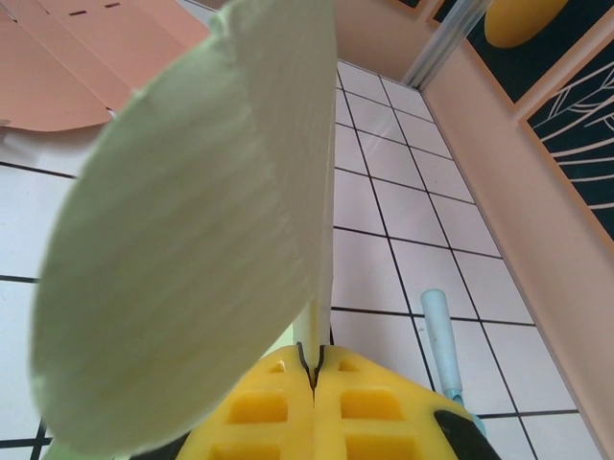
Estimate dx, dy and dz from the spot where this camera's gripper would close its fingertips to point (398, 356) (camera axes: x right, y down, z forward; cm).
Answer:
(8.3, 8.0, 25.9)

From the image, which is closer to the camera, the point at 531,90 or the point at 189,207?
the point at 189,207

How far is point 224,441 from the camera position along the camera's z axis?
0.186 ft

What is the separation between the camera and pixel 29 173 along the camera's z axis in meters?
0.300

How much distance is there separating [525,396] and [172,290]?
1.480 ft

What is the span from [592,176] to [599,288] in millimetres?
143

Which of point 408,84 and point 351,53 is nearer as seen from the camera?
point 351,53

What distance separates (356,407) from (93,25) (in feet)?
1.714

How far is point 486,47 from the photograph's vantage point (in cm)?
67.2

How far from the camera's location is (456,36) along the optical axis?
731 millimetres

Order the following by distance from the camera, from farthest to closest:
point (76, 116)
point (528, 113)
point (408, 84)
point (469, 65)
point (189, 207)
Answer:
1. point (408, 84)
2. point (469, 65)
3. point (528, 113)
4. point (76, 116)
5. point (189, 207)

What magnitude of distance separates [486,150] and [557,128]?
0.117 m

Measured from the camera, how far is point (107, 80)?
0.396 meters

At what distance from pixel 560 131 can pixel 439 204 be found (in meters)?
0.195

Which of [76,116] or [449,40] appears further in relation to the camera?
[449,40]

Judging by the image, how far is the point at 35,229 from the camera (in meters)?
0.278

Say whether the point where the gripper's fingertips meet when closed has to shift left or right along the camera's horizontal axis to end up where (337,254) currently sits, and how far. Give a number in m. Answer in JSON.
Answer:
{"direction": "right", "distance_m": 0.030}

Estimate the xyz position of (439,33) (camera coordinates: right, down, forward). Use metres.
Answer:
(0.261, -0.394, 0.736)

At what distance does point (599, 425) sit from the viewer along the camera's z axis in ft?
1.343

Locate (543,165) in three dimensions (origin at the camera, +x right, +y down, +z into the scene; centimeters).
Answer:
(34.0, -9.9, 54.0)

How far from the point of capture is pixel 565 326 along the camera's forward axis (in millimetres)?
471

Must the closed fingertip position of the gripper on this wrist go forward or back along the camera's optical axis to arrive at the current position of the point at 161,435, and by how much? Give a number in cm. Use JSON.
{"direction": "back", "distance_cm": 3.7}

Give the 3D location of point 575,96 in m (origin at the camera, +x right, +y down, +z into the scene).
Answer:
(0.369, -0.190, 0.516)

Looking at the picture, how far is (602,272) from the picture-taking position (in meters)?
0.448

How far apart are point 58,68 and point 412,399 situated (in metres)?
0.455

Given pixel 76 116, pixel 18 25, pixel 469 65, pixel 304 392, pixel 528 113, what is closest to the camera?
pixel 304 392

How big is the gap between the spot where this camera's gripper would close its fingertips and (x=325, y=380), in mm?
20
